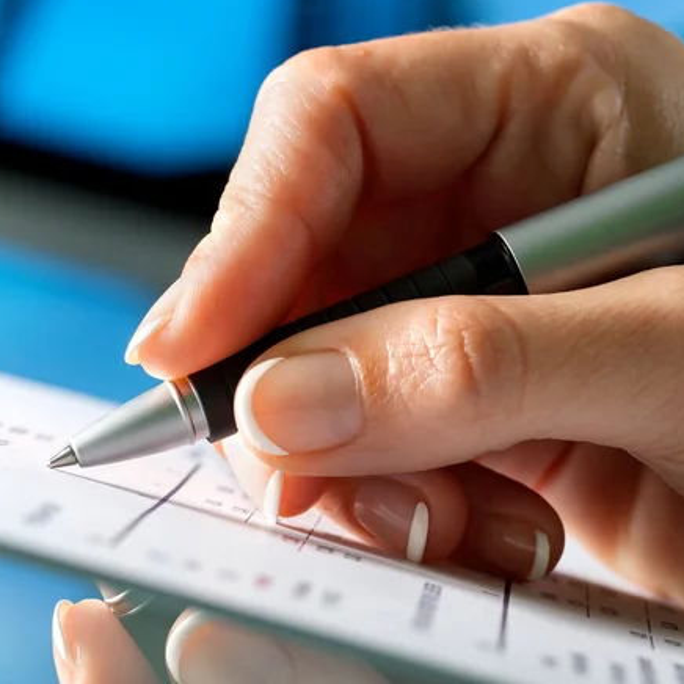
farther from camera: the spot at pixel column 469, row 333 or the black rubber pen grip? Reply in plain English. That would be the black rubber pen grip.
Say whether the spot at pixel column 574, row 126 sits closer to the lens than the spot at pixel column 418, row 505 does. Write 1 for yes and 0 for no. 0
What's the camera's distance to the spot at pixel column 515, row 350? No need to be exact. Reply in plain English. About 0.14 m.
